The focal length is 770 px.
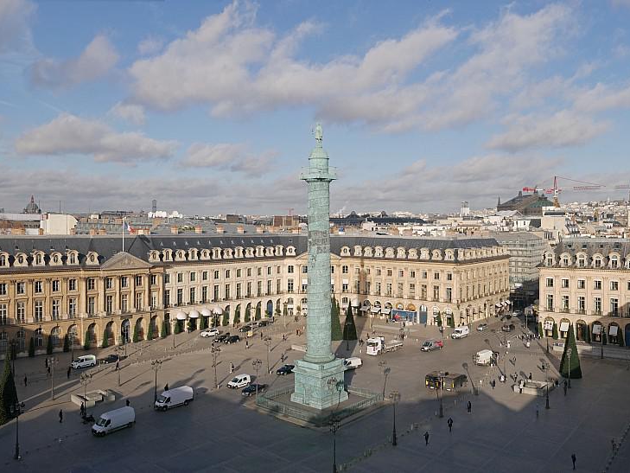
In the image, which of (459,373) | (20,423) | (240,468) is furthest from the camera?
(459,373)

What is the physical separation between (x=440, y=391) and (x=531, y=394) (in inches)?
291

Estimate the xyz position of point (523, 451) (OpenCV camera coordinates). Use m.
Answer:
(12.89, 13.28, 47.12)

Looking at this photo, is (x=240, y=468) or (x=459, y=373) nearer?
(x=240, y=468)

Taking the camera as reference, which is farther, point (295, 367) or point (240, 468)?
point (295, 367)

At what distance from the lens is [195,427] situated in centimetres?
5234

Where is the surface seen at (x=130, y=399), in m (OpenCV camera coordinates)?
(-14.21, 12.60, 59.77)

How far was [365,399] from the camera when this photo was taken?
192 feet

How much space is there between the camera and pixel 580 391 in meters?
63.0

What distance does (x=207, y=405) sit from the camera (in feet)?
192

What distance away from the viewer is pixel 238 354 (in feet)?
260

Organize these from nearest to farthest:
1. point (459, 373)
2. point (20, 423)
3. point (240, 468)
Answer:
1. point (240, 468)
2. point (20, 423)
3. point (459, 373)

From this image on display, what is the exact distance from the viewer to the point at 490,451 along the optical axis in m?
47.2

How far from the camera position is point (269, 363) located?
74.6 meters

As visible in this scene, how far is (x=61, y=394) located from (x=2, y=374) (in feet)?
31.5

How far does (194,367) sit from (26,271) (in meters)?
21.3

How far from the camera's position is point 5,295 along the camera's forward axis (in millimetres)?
77401

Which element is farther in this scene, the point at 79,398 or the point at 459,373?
the point at 459,373

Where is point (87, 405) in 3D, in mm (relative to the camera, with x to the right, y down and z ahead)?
(-16577, 12392, 56774)

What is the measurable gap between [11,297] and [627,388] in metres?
58.6

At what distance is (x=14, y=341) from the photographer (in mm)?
77187

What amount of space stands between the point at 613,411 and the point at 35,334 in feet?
182

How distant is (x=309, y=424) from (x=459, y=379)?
1677cm
